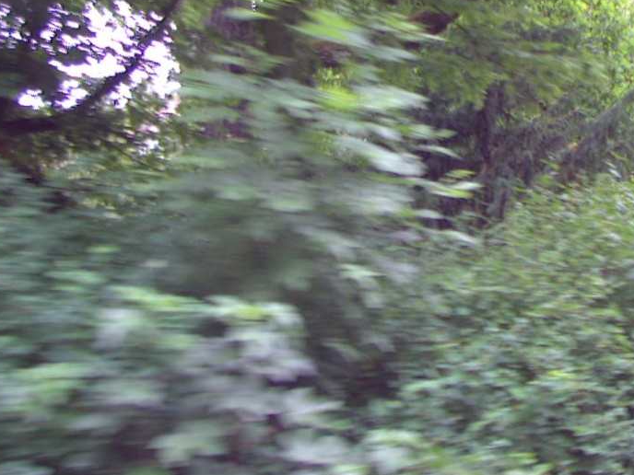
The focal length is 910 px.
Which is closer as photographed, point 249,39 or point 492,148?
point 249,39

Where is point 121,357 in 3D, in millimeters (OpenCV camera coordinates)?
(-595, 356, 2833)

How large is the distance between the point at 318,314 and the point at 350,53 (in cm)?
102

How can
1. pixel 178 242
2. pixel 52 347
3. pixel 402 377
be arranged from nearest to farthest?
pixel 52 347
pixel 178 242
pixel 402 377

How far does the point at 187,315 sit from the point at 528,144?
26.5ft

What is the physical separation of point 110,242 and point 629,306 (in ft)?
9.62

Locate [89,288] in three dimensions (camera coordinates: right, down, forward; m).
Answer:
(-0.78, 0.17, 3.23)

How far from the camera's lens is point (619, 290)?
16.1 ft

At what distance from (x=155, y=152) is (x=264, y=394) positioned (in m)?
6.08

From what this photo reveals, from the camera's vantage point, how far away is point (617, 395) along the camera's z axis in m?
4.57

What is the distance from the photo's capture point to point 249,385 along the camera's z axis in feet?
12.3

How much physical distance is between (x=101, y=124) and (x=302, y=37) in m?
6.53

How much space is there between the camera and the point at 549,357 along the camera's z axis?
13.2ft

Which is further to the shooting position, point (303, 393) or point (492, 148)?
point (492, 148)

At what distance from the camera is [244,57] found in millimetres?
3389

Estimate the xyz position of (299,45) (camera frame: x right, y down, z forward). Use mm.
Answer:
(-50, -616, 3107)

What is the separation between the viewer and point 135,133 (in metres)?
7.79

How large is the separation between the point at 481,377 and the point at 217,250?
137 centimetres

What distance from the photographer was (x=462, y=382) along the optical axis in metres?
3.72

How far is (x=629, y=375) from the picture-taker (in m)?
4.71

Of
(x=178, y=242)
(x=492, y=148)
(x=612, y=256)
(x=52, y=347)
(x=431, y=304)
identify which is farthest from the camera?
(x=492, y=148)

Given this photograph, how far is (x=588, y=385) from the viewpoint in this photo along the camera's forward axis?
171 inches

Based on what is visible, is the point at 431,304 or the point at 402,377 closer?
the point at 402,377
